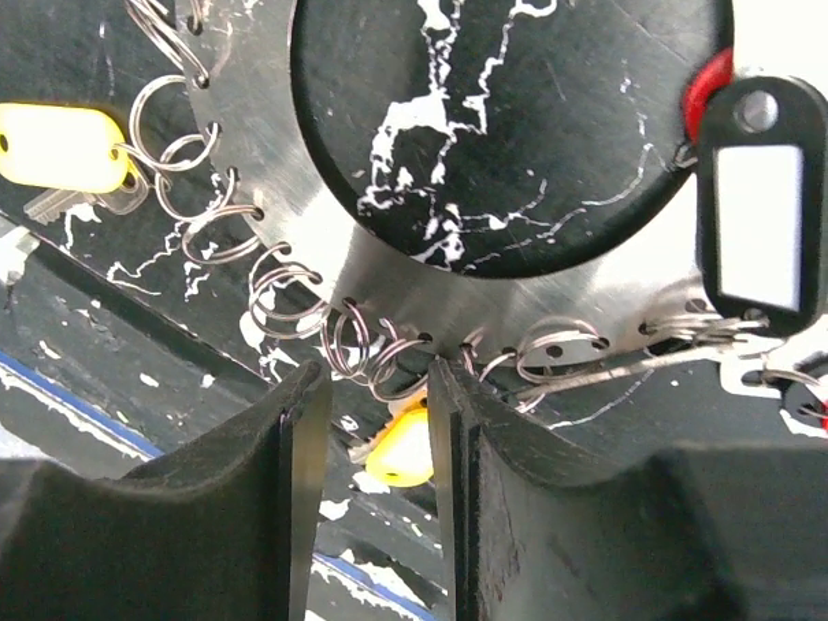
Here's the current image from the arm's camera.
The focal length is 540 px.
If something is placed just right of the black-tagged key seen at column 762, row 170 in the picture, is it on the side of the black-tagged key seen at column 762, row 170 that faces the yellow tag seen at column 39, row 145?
no

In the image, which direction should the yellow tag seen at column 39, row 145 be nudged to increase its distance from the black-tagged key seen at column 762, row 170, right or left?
left

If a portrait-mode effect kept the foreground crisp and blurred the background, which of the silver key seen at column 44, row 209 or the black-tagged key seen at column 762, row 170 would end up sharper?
the black-tagged key

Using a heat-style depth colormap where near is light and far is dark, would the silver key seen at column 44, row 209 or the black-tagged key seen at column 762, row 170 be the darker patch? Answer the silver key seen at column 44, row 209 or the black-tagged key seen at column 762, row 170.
the silver key

